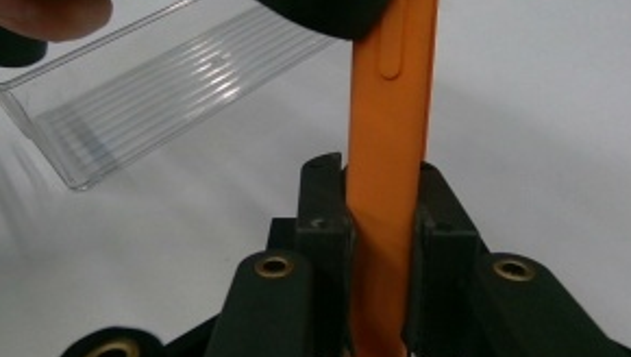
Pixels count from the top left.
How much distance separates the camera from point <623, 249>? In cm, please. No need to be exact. 19 cm
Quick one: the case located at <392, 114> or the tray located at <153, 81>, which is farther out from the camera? the tray
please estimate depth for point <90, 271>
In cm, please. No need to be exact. 23 cm
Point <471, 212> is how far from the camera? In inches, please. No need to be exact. 8 in
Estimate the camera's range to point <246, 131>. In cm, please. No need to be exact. 28 cm
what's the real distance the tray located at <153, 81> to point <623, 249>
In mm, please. 294 mm
